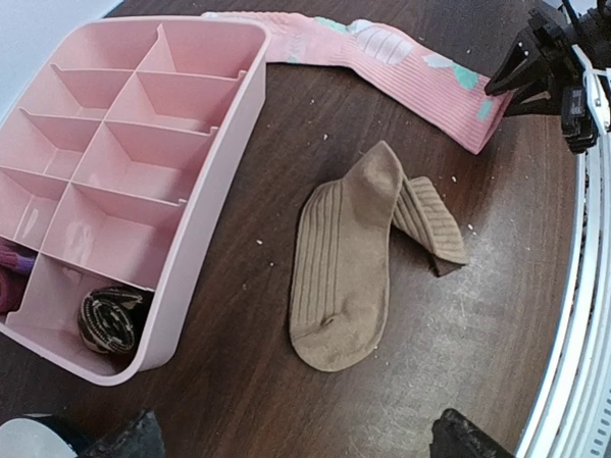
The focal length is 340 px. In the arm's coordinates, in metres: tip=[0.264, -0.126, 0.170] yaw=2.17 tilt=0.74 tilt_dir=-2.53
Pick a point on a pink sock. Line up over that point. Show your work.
Pink sock: pixel (442, 91)
Where the gripper would land: (300, 391)
Offset right in the image ≈ 0.153 m
Offset up in the image ≈ 0.286 m
Image right, in the arm's axes = (cos(yaw), sin(yaw)) = (cos(2.17), sin(2.17)) = (-0.564, 0.826)
Image up, in the arm's axes = (-sin(yaw), cos(yaw)) = (-0.826, -0.564)
Move = offset right * image right + offset up * image up = 0.153 * (-0.564, 0.826) + 0.286 * (-0.826, -0.564) = (-0.323, -0.035) m
New position = tip + move = (0.264, -0.126) + (-0.323, -0.035) = (-0.059, -0.161) m
Distance to move = sqrt((-0.323)^2 + (-0.035)^2) = 0.325 m
Lined up to begin with (within 0.02 m)? 0.325 >= 0.02, so no
